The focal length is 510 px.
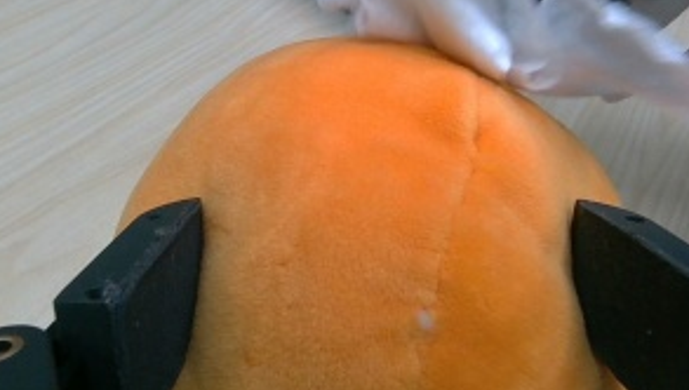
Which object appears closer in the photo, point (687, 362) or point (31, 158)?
point (687, 362)

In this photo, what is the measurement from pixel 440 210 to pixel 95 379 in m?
0.06

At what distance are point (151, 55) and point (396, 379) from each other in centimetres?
25.6

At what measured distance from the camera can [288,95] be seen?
0.308ft

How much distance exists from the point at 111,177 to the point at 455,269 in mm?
180

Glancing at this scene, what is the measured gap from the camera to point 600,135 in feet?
0.82

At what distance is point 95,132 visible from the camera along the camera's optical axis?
0.23m

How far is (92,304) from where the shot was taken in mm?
60

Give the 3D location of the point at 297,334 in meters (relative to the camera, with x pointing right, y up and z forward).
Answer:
(-0.007, -0.022, 0.078)

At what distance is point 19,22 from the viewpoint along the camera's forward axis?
29.8 centimetres

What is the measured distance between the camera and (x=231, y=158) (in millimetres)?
92

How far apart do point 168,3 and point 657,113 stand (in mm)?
288

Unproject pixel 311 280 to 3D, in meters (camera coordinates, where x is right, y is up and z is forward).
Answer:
(-0.005, -0.013, 0.080)

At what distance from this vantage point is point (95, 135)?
0.23m

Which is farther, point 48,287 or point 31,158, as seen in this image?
point 31,158

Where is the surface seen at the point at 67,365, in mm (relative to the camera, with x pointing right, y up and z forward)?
(-34, -21, 61)

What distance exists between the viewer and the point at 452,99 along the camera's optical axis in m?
0.09

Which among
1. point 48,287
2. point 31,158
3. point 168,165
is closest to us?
point 168,165

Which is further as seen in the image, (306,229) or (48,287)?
(48,287)

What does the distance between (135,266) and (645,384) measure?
74 millimetres

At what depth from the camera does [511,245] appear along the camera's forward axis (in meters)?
0.08

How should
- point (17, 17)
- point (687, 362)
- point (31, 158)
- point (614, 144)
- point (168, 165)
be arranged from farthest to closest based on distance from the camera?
point (17, 17)
point (614, 144)
point (31, 158)
point (168, 165)
point (687, 362)

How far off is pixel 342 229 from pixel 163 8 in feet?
0.93
